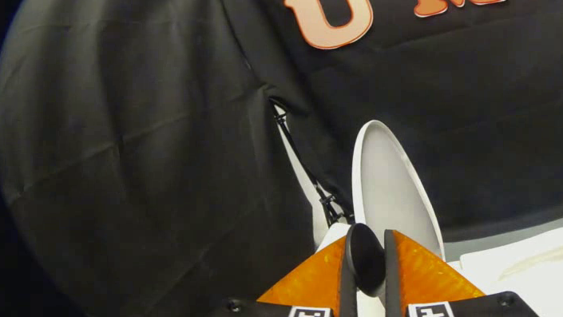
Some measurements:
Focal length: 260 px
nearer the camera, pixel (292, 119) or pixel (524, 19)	pixel (524, 19)
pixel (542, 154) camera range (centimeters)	71.3
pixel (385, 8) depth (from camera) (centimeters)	76.4
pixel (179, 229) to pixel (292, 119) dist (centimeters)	76.4
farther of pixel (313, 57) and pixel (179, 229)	pixel (313, 57)
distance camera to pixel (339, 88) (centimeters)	102.9
